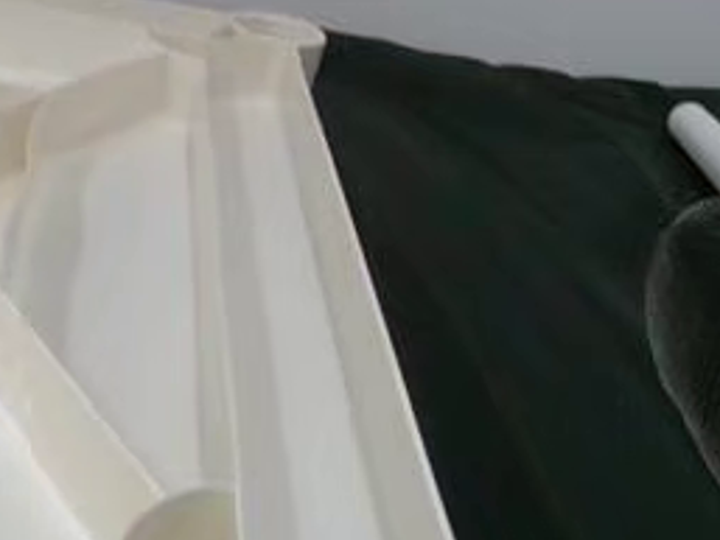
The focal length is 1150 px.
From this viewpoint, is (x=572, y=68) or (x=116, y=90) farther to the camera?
(x=572, y=68)

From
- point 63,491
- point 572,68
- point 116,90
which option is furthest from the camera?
point 572,68

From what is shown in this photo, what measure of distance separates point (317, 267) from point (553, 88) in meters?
0.399

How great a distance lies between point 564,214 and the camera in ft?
1.800

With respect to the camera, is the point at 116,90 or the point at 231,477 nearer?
the point at 231,477

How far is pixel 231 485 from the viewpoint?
0.878ft

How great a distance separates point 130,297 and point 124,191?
0.262ft

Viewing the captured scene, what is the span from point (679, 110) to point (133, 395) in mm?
511

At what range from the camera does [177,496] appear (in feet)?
0.837

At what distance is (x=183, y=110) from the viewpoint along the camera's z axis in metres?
0.497

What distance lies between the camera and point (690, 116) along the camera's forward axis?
28.37 inches

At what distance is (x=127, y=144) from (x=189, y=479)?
0.218m

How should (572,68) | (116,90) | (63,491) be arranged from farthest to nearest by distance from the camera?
(572,68)
(116,90)
(63,491)

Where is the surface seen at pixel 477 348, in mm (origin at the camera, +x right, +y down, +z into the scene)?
(41, 27, 406)

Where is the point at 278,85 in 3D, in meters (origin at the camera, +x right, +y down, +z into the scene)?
(-0.040, -0.091, 0.547)

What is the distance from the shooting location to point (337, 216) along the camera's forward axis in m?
0.405

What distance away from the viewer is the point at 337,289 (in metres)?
0.365

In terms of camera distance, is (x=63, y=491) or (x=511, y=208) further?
(x=511, y=208)

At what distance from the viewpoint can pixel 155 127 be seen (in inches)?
19.02

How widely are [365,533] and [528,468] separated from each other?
0.296 feet

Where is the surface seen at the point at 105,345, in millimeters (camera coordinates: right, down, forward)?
(-75, 22, 330)

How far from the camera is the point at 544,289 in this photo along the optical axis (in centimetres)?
46.6

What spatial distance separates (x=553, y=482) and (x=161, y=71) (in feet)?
0.883
